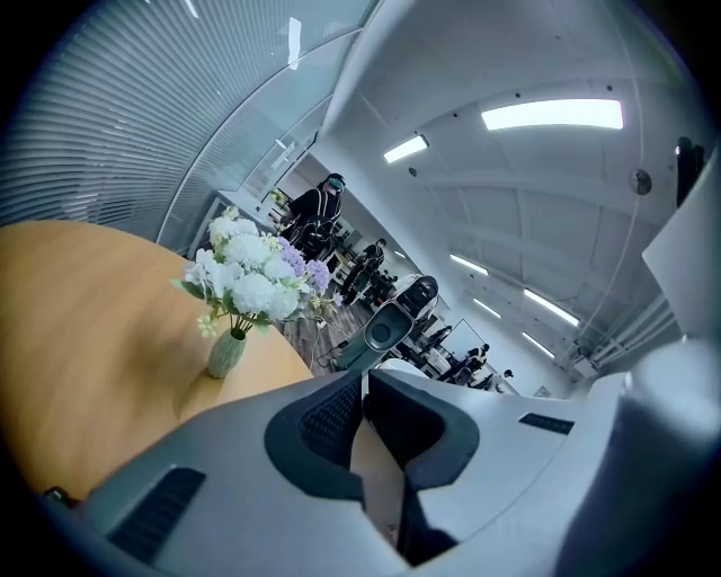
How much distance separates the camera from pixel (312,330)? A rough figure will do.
approximately 7 feet
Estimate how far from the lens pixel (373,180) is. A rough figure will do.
approximately 12 feet
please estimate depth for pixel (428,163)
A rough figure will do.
approximately 10 feet
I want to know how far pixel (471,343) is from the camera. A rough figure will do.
approximately 11 feet
